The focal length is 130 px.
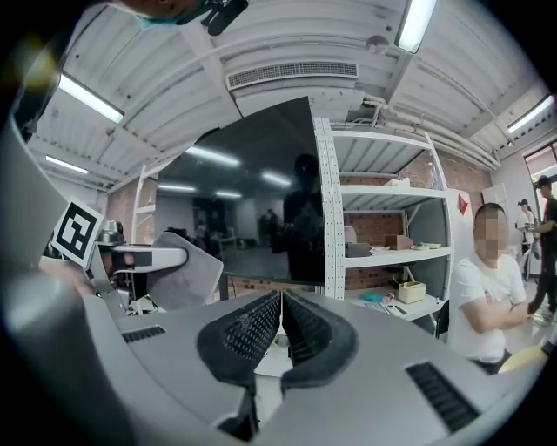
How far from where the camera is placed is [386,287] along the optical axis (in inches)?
44.66

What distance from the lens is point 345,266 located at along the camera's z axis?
69.2 centimetres

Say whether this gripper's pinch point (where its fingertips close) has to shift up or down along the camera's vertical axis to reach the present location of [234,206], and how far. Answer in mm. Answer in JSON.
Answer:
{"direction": "up", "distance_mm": 132}

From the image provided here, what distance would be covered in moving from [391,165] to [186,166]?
1841 millimetres

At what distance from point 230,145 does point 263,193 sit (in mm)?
315

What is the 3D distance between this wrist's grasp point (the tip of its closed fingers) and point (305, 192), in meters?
0.353

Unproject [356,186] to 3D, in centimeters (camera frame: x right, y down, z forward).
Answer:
(46.1, -24.6, 72.5)

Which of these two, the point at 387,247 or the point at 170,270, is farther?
the point at 387,247

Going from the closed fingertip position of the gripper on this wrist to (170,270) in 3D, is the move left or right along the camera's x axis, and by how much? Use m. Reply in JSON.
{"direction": "left", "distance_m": 0.164}

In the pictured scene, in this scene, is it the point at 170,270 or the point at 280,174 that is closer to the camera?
the point at 170,270

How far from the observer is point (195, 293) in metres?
0.189

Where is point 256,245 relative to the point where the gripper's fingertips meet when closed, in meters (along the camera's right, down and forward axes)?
(-0.084, 0.014, 0.358)

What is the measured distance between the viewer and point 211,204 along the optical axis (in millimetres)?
553

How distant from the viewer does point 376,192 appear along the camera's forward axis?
704 millimetres

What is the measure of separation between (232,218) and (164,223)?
661mm

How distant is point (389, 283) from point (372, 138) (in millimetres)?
1518

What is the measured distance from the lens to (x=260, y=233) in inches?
18.05

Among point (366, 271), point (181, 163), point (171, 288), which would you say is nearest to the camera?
point (171, 288)

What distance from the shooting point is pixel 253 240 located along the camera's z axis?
1.536ft

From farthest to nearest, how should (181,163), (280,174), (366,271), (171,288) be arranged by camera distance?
(366,271) → (181,163) → (280,174) → (171,288)

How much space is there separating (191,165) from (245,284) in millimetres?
1286

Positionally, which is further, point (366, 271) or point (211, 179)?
point (366, 271)

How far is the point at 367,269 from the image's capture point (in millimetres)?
1298

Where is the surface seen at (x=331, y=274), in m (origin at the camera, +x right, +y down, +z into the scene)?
(0.284, 0.275, 0.699)

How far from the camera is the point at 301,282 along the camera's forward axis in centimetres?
40.5

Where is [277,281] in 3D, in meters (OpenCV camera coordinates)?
(-0.015, 0.191, 0.434)

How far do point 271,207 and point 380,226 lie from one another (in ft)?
4.842
